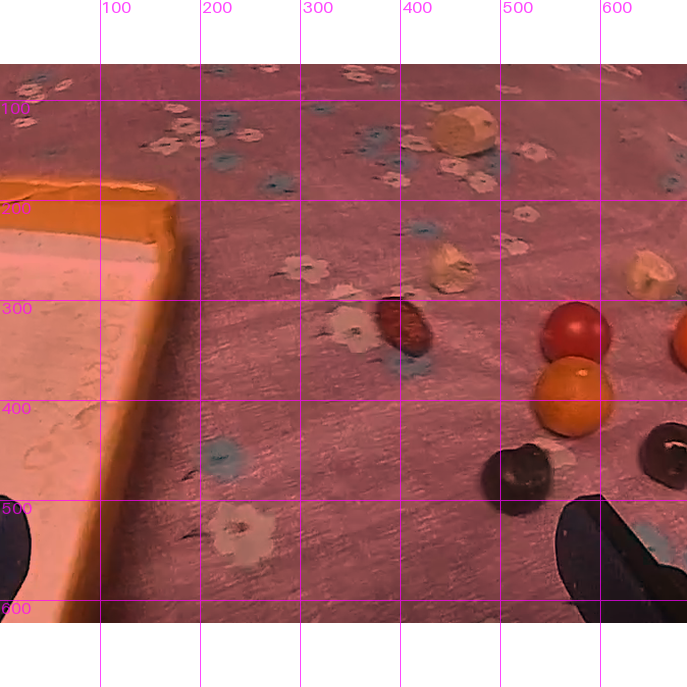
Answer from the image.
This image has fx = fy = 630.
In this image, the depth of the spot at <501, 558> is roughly 196 mm.
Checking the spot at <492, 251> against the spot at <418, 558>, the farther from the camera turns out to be the spot at <492, 251>.
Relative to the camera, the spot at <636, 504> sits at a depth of 212 mm.
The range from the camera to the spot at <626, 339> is 278 mm.
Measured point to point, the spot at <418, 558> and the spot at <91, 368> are 149 mm apart.
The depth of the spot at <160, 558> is 188 mm.
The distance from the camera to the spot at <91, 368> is 244 mm.
